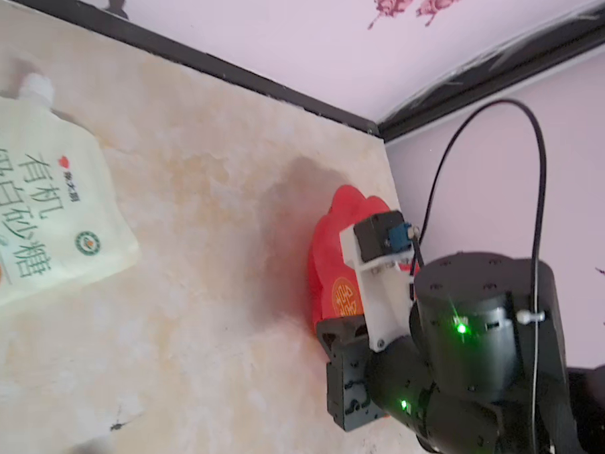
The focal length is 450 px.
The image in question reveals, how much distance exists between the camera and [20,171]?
27.7 centimetres

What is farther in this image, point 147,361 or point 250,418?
point 250,418

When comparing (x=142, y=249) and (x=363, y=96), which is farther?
(x=363, y=96)

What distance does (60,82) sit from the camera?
12.93 inches

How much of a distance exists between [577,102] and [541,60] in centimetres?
8.0

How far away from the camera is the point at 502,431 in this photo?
0.822 ft

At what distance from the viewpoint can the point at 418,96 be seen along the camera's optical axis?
0.817 metres

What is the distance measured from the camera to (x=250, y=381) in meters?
0.403

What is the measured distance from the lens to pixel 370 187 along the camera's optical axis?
28.04 inches

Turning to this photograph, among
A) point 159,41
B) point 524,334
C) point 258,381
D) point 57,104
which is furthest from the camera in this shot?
point 159,41

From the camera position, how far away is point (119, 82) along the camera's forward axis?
37.3 cm

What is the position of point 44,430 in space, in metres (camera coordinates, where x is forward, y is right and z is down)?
(0.259, -0.156, 0.114)

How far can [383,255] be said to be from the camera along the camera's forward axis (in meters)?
0.332

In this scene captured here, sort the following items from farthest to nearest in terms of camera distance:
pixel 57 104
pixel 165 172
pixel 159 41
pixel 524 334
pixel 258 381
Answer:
pixel 159 41, pixel 258 381, pixel 165 172, pixel 57 104, pixel 524 334

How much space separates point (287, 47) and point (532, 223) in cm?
46.8

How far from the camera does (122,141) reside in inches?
14.14

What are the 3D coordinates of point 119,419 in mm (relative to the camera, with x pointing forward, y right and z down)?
(297, -125, 123)

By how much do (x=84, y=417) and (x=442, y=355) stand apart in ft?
0.737

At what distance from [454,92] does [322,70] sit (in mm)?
285

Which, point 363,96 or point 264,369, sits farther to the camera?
point 363,96

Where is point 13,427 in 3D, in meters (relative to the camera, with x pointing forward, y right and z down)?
(0.247, -0.167, 0.108)

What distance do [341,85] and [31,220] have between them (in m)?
0.516

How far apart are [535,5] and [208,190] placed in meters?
0.532
